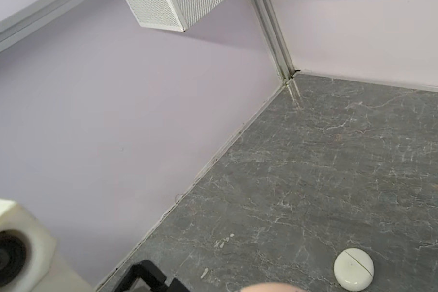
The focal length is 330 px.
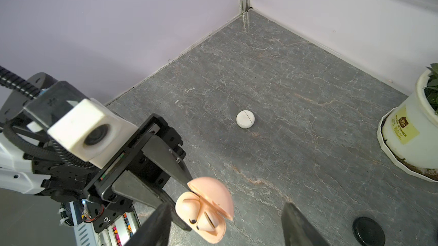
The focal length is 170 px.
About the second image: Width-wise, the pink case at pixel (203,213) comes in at 4.1 centimeters.
